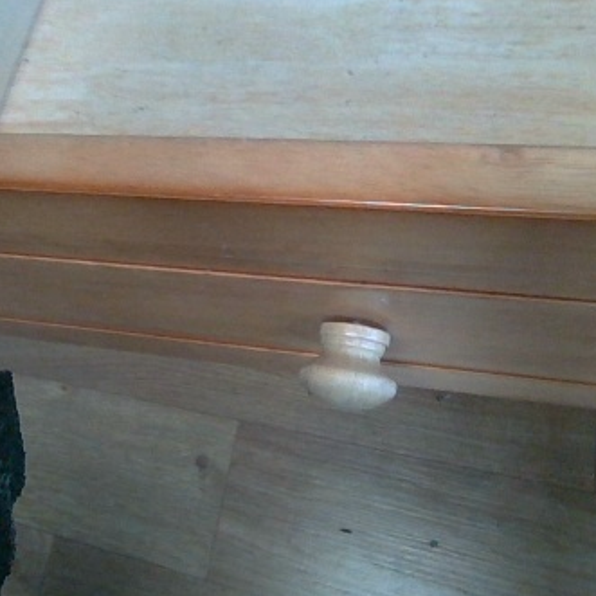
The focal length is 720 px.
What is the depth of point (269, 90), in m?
0.27
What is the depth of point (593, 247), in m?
0.12
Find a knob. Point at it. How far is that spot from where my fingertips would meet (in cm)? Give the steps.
Where the fingertips would meet: at (302, 398), depth ≈ 10.0 cm
Knob: at (346, 377), depth ≈ 17.8 cm
Forward = object depth - fingertip depth = 17.8 - 10.0 = 7.8 cm
Right of the fingertips ≈ 1.7 cm
Down from the fingertips ≈ 1.2 cm
Distance = sqrt(forward^2 + right^2 + down^2) = sqrt(7.8^2 + 1.7^2 + 1.2^2) = 8.1 cm
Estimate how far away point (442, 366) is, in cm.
21.5
